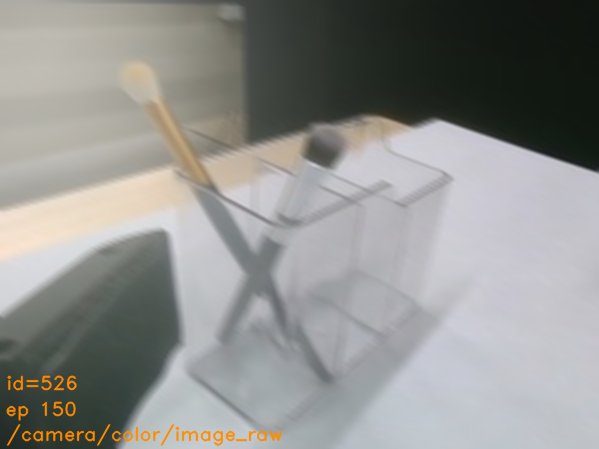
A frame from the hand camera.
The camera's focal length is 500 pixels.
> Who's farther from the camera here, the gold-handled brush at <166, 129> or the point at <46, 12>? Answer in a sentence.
In terms of distance to the camera, between the gold-handled brush at <166, 129> and the point at <46, 12> the larger belongs to the point at <46, 12>.
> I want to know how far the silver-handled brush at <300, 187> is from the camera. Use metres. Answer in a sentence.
The z-distance from the camera to the silver-handled brush at <300, 187> is 0.15m.
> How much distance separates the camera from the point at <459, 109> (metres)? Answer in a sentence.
From where the picture was taken, the point at <459, 109> is about 1.23m away.
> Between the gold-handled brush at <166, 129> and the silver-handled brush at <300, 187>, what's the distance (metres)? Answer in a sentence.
The estimated distance from the silver-handled brush at <300, 187> to the gold-handled brush at <166, 129> is 0.06m.
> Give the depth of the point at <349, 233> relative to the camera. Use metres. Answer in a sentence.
The distance between the lens and the point at <349, 233> is 0.19m.
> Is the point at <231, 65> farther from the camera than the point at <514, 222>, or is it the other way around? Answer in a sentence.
In terms of distance to the camera, between the point at <231, 65> and the point at <514, 222> the larger belongs to the point at <231, 65>.
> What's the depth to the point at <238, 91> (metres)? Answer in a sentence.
The scene depth at the point at <238, 91> is 1.89m.
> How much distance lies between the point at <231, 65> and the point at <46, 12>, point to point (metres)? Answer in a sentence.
The direct distance between the point at <231, 65> and the point at <46, 12> works out to 0.62m.
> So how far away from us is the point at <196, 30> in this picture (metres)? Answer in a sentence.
From the viewpoint of this photo, the point at <196, 30> is 1.66m away.
